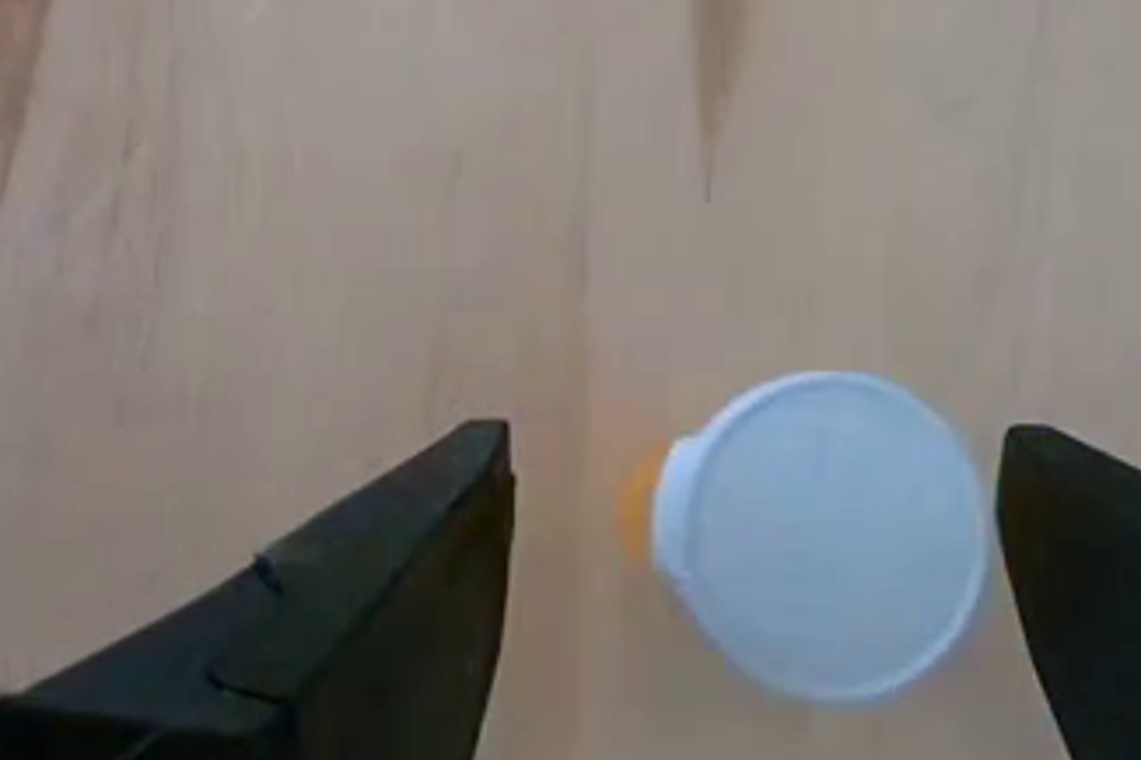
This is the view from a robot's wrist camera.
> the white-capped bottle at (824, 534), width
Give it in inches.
1.0 inches
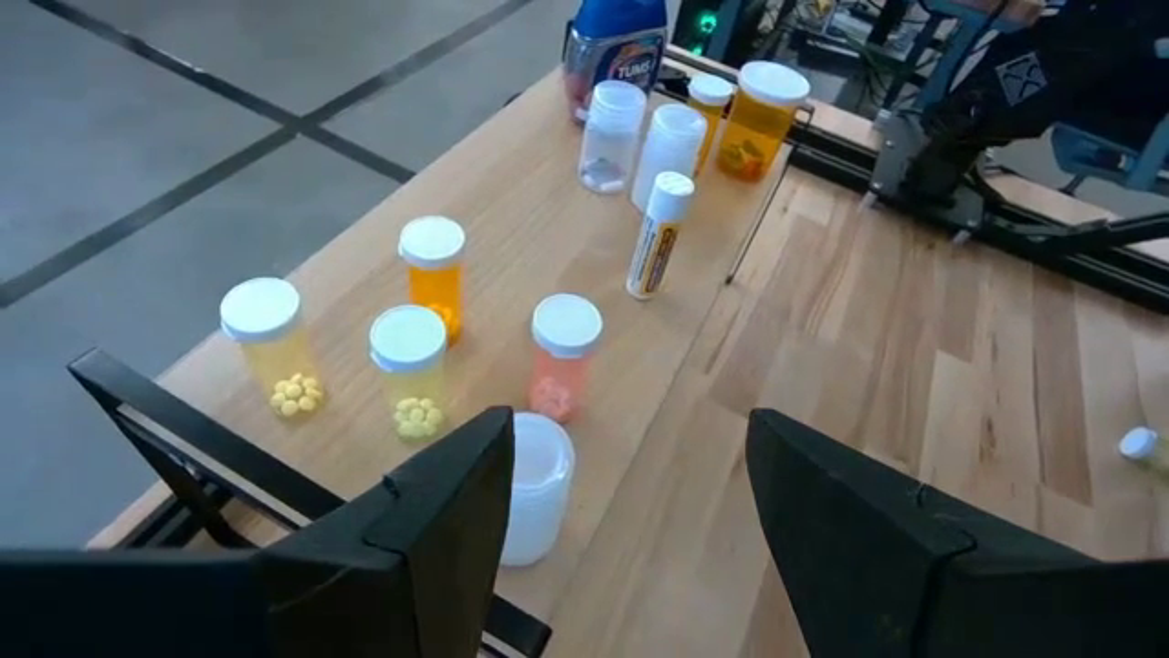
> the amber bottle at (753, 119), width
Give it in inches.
1.6 inches
